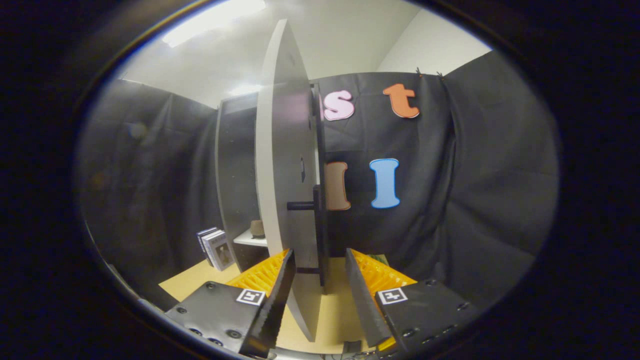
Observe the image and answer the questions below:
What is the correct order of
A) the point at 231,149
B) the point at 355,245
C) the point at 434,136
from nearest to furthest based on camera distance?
the point at 231,149 < the point at 434,136 < the point at 355,245

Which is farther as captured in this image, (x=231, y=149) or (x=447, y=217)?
(x=447, y=217)

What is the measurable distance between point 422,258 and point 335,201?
2.563 ft

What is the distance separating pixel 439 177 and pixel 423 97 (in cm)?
57.1

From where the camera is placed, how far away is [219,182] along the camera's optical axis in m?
0.511

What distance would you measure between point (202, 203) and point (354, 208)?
1165 mm

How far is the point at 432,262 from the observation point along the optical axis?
845mm

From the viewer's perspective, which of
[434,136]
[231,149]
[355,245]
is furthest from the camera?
[355,245]

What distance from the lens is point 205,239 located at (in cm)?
67.3

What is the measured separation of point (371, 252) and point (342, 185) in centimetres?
54.0

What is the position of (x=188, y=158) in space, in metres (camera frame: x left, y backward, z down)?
(1.033, -0.905, -0.246)

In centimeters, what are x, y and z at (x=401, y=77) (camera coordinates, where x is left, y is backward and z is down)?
(-49.4, -73.6, -80.7)

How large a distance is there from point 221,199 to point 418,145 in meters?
1.006

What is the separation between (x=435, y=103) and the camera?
0.703m

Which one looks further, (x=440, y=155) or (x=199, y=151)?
(x=199, y=151)

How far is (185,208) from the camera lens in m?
0.884

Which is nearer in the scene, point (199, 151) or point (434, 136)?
point (434, 136)

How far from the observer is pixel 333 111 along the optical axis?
877 millimetres

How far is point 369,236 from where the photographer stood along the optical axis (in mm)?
940

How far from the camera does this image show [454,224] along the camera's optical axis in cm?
70.6

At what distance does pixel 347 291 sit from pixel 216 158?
83.3cm

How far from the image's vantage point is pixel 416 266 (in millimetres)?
905

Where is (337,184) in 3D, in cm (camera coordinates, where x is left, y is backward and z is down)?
(-7.4, -92.2, -1.1)
